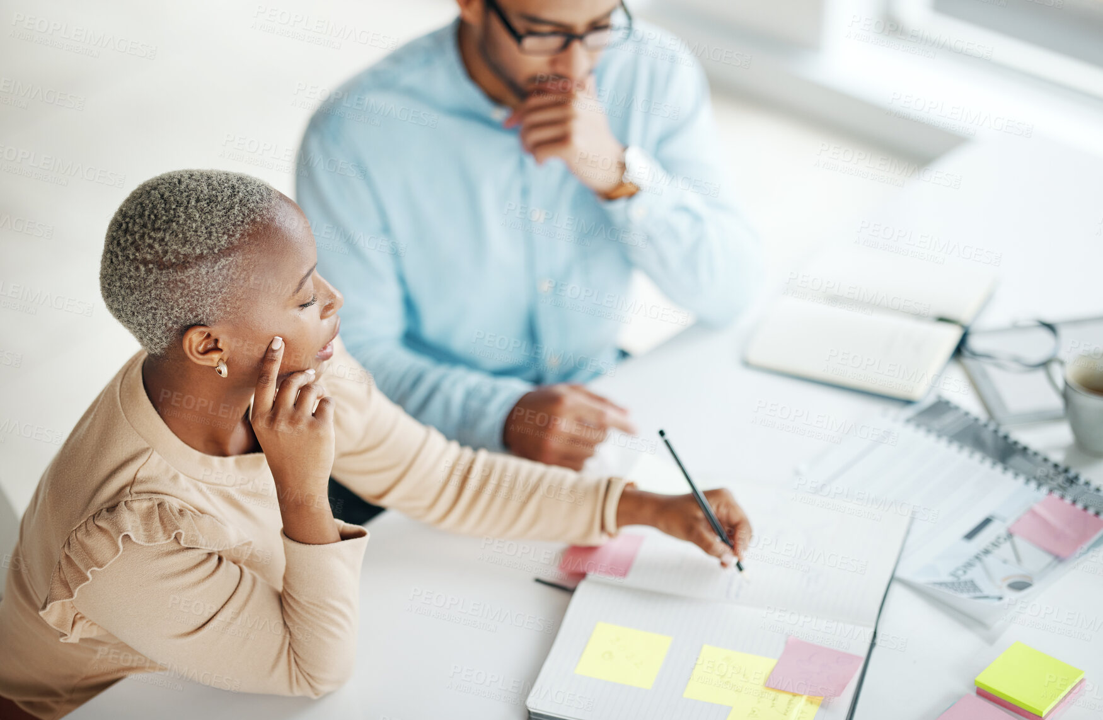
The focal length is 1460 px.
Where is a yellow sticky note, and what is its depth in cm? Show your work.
Location: (1029, 678)
Edges: (977, 675), (1078, 681)
Size in the image = √((1078 - 977)² + (681 - 675)²) = 101 px
Physical size ≈ 7.1 cm
Depth = focal length · physical size / size in the image = 1460 · 7.1 / 101 = 102.6 cm
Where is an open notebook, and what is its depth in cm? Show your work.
Location: (870, 321)
Edges: (751, 339), (983, 303)
Size in the image = √((983 - 751)² + (339 - 303)²) = 235 px
Physical size ≈ 21.3 cm
Depth = focal length · physical size / size in the image = 1460 · 21.3 / 235 = 132.3 cm
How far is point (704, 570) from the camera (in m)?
1.117
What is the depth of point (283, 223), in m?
0.929
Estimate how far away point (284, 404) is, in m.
0.963
